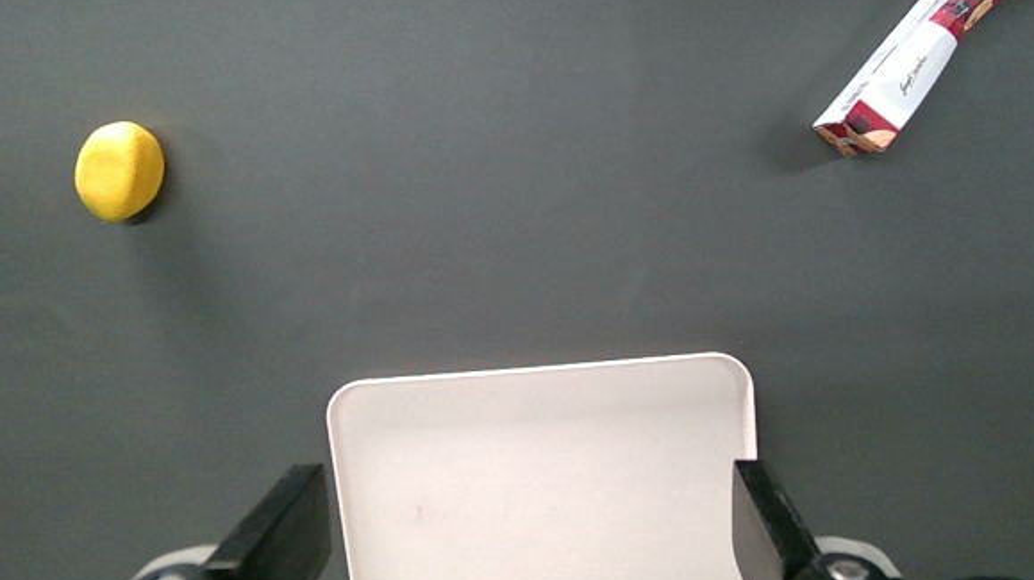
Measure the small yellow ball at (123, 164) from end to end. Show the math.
True size ≈ 8.4 cm
Edge pixels: (91, 214), (147, 129)
Size in the image = √((147 - 91)² + (214 - 129)²) = 102 px
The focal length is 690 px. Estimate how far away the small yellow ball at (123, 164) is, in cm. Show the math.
Distance from the camera = focal length · true size / size in the image = 690 · 8.4 / 102 = 56.8 cm
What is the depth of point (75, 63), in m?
0.587
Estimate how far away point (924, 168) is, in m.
0.583
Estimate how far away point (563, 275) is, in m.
0.600
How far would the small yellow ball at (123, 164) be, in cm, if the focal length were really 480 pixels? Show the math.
Distance from the camera = focal length · true size / size in the image = 480 · 8.4 / 102 = 39.5 cm
